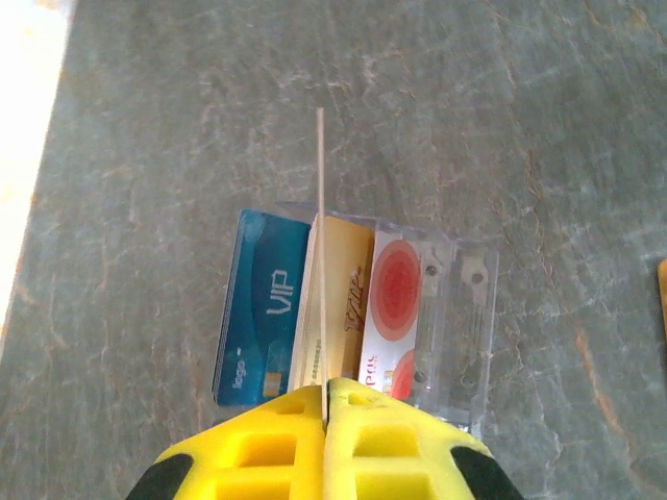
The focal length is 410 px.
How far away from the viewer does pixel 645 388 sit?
0.692ft

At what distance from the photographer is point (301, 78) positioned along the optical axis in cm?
32.7

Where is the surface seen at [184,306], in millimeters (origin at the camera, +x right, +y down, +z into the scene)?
(-118, 46, 336)

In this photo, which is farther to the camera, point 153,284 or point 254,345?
point 153,284

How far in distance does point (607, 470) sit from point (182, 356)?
0.946ft

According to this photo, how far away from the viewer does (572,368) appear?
22.5cm

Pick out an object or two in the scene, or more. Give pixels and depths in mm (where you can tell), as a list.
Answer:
- red circle [397,301]: 218 mm
- blue VIP card [262,308]: 192 mm
- clear tray [464,313]
- gold card [340,301]: 199 mm

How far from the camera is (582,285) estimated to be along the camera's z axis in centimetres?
23.0

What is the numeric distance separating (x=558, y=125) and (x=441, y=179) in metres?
0.075

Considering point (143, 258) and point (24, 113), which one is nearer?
point (143, 258)

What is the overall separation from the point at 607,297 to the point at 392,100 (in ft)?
0.608

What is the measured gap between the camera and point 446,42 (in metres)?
0.285

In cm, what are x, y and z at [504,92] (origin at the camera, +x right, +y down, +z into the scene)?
(11.4, -10.3, 26.4)

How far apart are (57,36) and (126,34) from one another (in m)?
0.101

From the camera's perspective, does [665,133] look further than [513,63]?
No

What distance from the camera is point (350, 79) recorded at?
310 millimetres

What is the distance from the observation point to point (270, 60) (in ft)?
1.125

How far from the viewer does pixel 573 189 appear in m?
0.239
